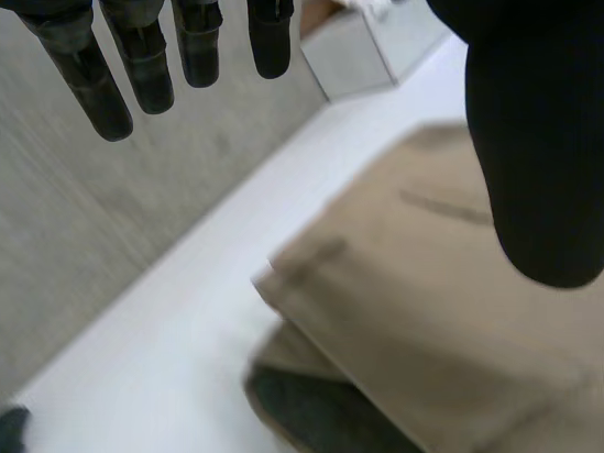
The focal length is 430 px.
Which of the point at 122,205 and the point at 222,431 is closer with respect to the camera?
the point at 222,431

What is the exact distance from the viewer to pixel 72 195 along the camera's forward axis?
0.55 m

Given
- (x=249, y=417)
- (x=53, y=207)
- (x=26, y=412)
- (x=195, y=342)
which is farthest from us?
(x=53, y=207)

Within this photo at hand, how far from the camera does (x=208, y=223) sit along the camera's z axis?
633mm

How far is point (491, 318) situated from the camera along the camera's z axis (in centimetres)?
18.7

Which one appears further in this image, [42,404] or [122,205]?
[122,205]

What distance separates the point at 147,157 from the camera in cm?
60.3

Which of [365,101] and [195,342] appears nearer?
[195,342]

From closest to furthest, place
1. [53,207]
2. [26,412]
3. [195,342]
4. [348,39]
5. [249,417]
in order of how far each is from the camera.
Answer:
[249,417], [195,342], [26,412], [53,207], [348,39]

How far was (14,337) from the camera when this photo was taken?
515 mm

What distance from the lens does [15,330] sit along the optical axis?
516 millimetres

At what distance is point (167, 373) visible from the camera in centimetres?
36.9

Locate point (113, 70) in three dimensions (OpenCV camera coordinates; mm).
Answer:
(-252, -209, 570)

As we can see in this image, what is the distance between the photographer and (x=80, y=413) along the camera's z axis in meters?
0.40

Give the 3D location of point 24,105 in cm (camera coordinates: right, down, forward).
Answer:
(-33.7, -14.8, 51.1)

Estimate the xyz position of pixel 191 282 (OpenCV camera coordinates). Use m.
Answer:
(-0.128, 0.065, 0.496)

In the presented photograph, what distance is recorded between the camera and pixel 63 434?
0.38m

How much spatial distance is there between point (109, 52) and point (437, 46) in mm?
489

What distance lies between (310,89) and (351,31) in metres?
0.14

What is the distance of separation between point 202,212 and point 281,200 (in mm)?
171

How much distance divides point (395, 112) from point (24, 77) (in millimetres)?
463

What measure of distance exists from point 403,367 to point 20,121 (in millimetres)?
536

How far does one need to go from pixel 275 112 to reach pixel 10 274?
0.46 m
